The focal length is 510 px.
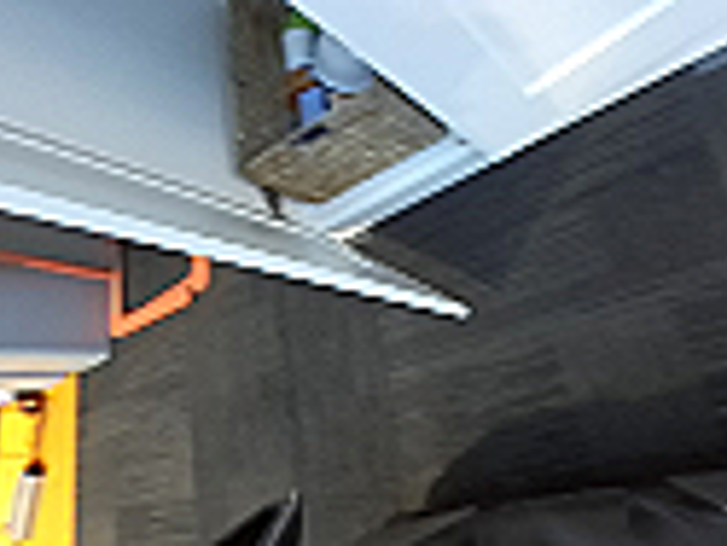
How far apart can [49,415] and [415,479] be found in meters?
1.470

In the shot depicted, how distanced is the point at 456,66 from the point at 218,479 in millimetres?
1034

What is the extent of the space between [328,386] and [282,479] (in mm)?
226

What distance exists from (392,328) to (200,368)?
0.607 meters

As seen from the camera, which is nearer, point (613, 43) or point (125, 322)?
point (613, 43)

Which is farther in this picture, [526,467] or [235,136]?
[235,136]

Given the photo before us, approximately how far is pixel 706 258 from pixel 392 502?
2.089 ft

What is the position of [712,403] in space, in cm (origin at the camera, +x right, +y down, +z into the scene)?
(45.1, 16.9, 63.5)

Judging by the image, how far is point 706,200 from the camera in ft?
2.237

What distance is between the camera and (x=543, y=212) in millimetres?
827

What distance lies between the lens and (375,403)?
0.962 m

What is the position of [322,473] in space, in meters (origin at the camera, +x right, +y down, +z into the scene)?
(-0.079, 0.398, 1.005)

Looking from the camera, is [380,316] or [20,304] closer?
[380,316]

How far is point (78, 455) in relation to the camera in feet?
5.334

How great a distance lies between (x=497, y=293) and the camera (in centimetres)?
85.1

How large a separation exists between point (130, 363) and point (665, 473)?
4.627ft

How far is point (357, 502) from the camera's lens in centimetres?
94.2

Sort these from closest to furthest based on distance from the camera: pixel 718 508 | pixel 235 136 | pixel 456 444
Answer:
1. pixel 718 508
2. pixel 456 444
3. pixel 235 136

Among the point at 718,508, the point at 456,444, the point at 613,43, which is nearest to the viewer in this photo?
the point at 718,508

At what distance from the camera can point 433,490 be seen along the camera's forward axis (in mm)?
854

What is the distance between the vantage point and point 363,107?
814 mm

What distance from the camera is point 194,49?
41.79 inches

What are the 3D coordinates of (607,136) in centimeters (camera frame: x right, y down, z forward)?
(38.5, -21.5, 78.6)
